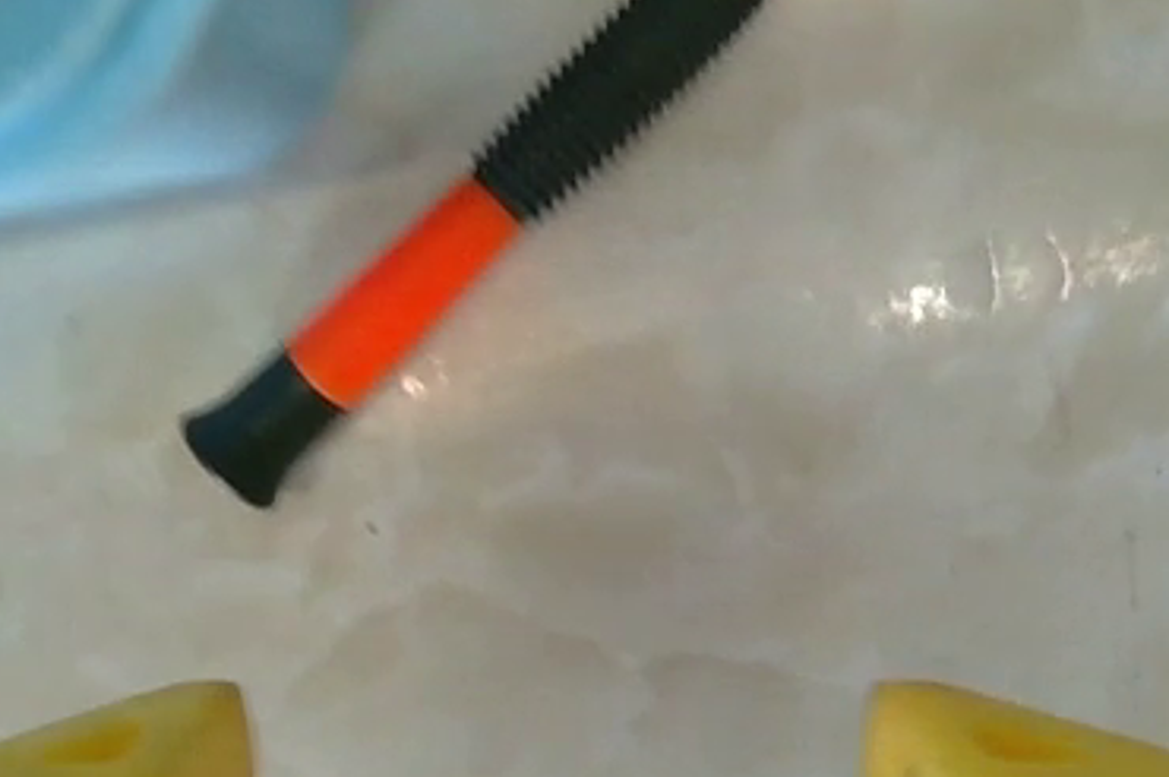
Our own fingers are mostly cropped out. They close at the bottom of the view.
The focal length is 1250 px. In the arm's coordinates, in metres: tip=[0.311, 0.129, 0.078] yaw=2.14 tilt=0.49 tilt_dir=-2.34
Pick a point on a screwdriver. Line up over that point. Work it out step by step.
Screwdriver: at (699, 1)
Where the gripper would land: (618, 564)
Gap right in the picture ≈ 0.011 m
Gap up in the picture ≈ 0.070 m
Picture right, in the arm's axes = (cos(yaw), sin(yaw)) = (cos(2.14), sin(2.14)) = (-0.539, 0.842)
Picture up, in the arm's axes = (-sin(yaw), cos(yaw)) = (-0.842, -0.539)
Move = gap right · picture right + gap up · picture up = 0.011 · (-0.539, 0.842) + 0.070 · (-0.842, -0.539) = (-0.065, -0.028) m
Target = tip + move = (0.311, 0.129) + (-0.065, -0.028) = (0.246, 0.101) m
Distance to move = √((-0.065)² + (-0.028)²) = 0.071 m
Lined up before moving (within 0.02 m)? 0.071 ≥ 0.02, so no
